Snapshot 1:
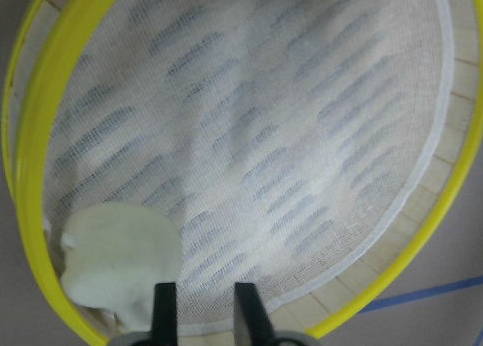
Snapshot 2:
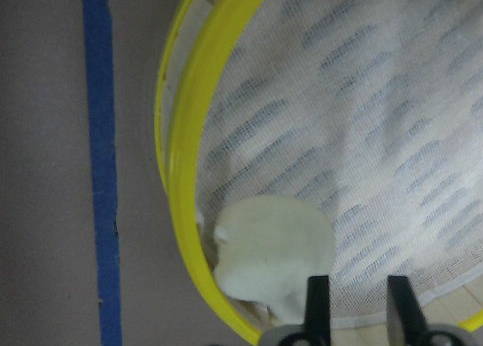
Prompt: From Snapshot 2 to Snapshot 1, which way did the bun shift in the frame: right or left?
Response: left

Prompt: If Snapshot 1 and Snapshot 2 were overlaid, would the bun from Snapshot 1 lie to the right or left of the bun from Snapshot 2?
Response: left

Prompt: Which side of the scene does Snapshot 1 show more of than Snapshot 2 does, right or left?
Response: right

